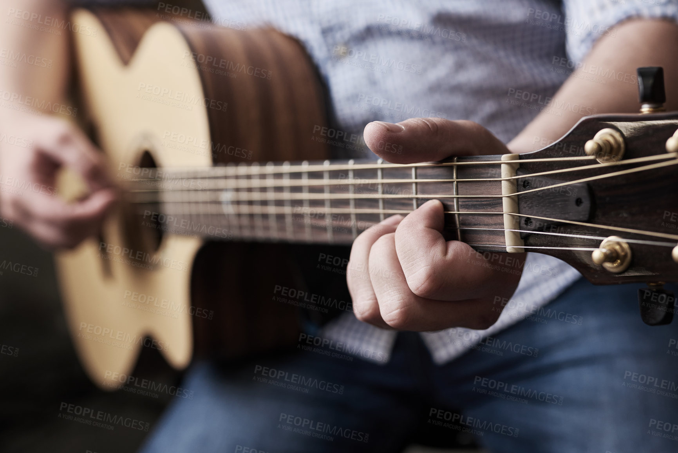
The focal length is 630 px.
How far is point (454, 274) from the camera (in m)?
0.34
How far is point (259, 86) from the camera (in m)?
0.56
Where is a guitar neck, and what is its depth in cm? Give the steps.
Location: (323, 199)
Edges: (136, 202), (499, 196)
Apparent size = √((499 - 136)² + (202 - 196)²) = 363 px
True size ≈ 25.3 cm
Distance = focal length × true size / apparent size = 630 × 25.3 / 363 = 43.9 cm
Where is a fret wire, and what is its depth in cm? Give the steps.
Location: (456, 202)
Edges: (454, 157), (459, 240)
Apparent size = √((459 - 454)² + (240 - 157)²) = 83 px
True size ≈ 4.5 cm
Distance = focal length × true size / apparent size = 630 × 4.5 / 83 = 34.2 cm
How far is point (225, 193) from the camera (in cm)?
52.8
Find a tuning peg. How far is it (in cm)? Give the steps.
Location: (651, 89)
Edges: (650, 66), (651, 113)
Apparent size = √((651 - 650)² + (113 - 66)²) = 47 px
True size ≈ 2.1 cm
Distance = focal length × true size / apparent size = 630 × 2.1 / 47 = 28.1 cm
